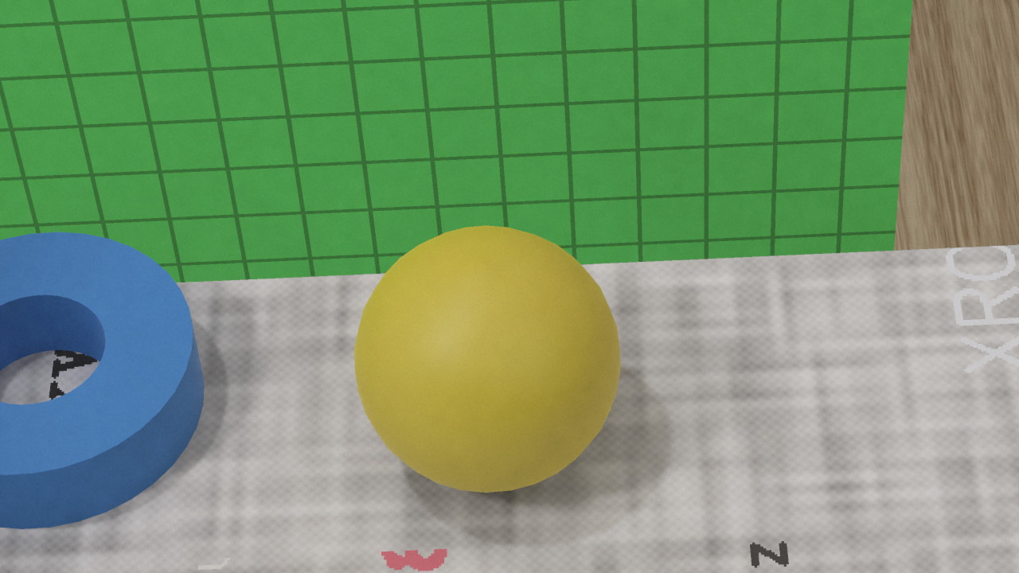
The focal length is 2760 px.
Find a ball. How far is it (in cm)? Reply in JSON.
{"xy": [487, 359], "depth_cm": 56.0}
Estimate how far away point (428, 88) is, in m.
1.085
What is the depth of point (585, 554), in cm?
58.8
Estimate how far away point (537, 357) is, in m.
0.562
